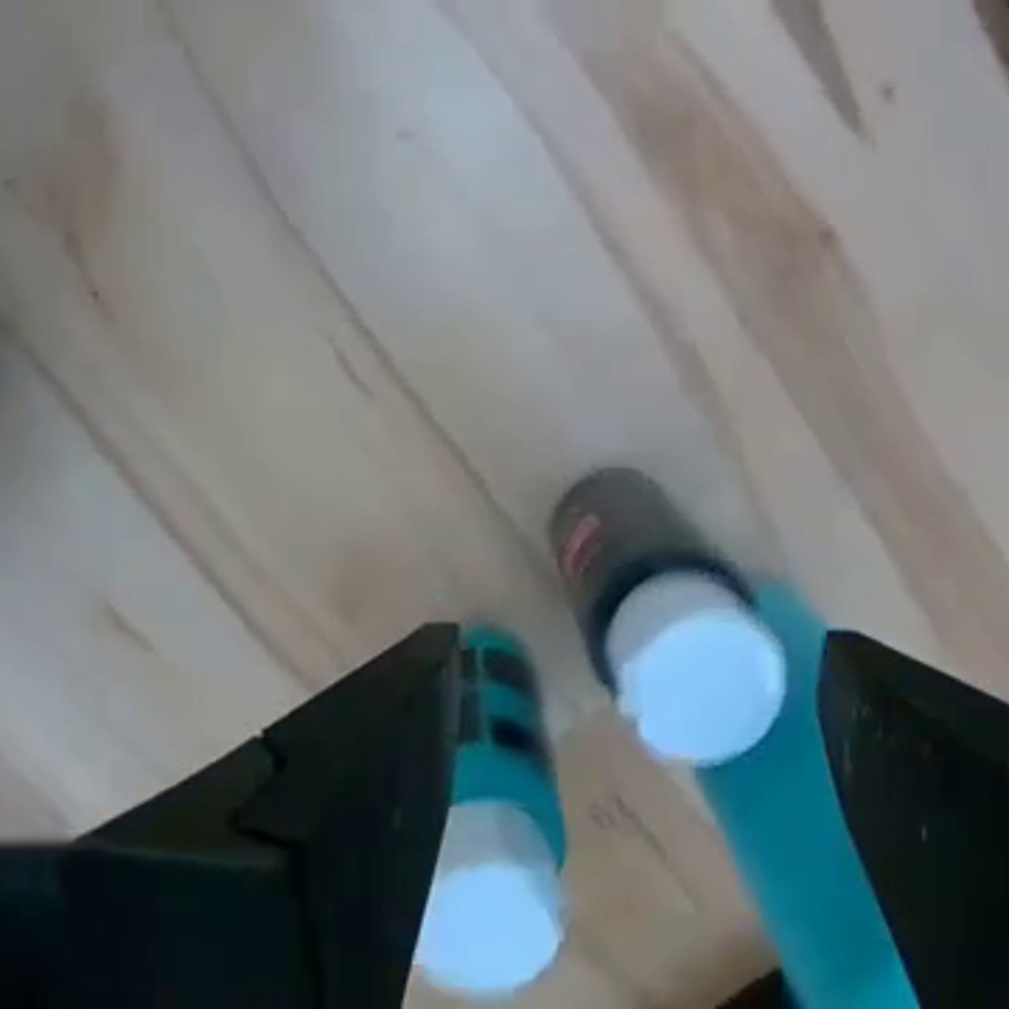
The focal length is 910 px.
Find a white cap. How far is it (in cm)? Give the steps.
Position in the image: (699, 660)
Opposite edges: (629, 598), (756, 743)
Apparent size = sqrt((756 - 629)^2 + (743 - 598)^2) = 193 px
True size: about 3.2 cm
Distance from the camera = focal length * true size / apparent size = 910 * 3.2 / 193 = 15.1 cm
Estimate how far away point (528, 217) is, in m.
0.221
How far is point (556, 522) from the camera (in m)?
0.235
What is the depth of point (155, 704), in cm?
24.2
